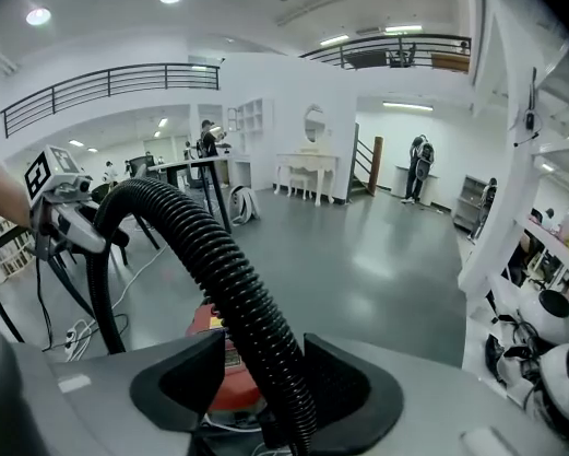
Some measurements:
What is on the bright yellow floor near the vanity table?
The floor is grey, not yellow.
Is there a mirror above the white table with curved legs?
Yes, a mirror is on the wall above that table.
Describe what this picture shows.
A wide-angle view of a large white room with a ridged black hose in front, a few people, some furniture, and an upper level with railings.
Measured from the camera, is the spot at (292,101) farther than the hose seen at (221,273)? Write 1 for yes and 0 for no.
1
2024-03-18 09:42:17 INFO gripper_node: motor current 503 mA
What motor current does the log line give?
503 mA
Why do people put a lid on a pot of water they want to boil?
The lid traps heat, so the water boils sooner.
